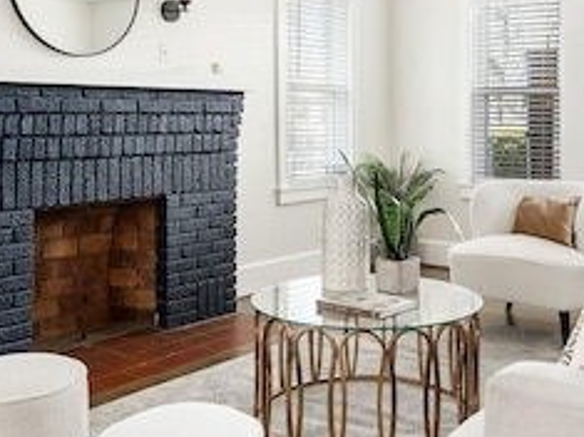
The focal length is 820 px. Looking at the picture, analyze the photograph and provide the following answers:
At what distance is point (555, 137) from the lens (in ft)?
18.3

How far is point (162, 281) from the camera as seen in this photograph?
4562 millimetres

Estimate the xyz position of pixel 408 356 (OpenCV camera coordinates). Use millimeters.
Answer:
(563, 644, 3942)

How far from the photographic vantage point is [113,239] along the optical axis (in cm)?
471

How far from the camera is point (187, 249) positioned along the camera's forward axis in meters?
4.64

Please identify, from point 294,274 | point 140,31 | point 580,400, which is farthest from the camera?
point 294,274

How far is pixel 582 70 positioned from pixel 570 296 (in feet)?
6.68

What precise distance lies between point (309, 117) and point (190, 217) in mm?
1458

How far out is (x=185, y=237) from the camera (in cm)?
463

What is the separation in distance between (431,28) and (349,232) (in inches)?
145

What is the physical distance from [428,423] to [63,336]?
2264 mm

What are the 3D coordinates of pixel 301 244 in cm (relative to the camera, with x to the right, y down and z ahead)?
(8, 17, 569)

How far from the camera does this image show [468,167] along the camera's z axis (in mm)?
6033

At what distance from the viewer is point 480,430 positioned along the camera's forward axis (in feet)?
6.24

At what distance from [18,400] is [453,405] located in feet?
5.64

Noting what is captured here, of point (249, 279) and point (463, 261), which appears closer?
point (463, 261)

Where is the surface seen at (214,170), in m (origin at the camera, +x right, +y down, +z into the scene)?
(-0.43, -0.29, 4.77)

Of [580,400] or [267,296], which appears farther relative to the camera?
[267,296]

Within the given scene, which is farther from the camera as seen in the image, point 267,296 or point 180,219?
point 180,219

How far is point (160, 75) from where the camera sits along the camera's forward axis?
4515mm

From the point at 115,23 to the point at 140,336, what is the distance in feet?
5.46

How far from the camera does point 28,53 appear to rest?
4123mm

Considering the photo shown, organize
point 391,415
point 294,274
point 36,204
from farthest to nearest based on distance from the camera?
point 294,274
point 36,204
point 391,415
